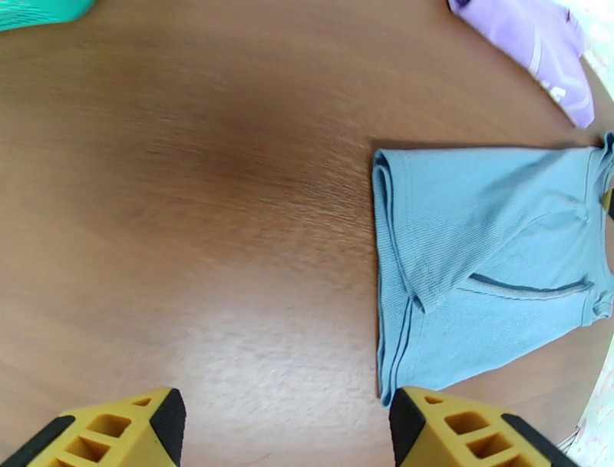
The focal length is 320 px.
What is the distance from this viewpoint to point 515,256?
0.761ft

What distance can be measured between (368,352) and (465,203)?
129 mm

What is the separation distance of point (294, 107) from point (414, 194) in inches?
3.79

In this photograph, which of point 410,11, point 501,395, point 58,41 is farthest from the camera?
point 501,395

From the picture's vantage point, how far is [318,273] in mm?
194

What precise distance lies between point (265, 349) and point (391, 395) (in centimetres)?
10.3

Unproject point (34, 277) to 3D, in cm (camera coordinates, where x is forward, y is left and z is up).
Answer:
(15.4, 16.8, -2.3)

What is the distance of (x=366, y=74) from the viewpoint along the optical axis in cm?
18.8

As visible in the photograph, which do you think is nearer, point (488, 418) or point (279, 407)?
point (488, 418)

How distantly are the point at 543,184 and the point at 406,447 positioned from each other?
0.289m

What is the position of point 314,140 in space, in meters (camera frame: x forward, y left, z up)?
(0.185, -0.012, 0.060)

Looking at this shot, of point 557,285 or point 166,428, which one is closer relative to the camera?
point 166,428

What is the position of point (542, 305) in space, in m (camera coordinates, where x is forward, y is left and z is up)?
(0.251, -0.258, -0.065)

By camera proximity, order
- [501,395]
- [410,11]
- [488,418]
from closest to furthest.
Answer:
[488,418], [410,11], [501,395]

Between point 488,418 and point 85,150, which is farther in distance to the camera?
point 85,150

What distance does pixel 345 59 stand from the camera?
0.184 meters

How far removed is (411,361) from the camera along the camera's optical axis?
21.7 cm

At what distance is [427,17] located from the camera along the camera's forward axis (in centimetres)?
19.4

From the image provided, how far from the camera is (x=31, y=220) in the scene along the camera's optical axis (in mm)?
151

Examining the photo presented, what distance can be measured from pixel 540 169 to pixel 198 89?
11.81 inches

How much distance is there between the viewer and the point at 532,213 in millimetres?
234

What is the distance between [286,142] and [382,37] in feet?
0.364

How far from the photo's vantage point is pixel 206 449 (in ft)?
0.627
